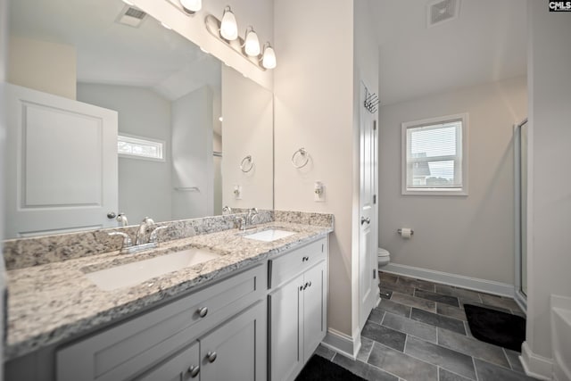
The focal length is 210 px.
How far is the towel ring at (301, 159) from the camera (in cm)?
173.9
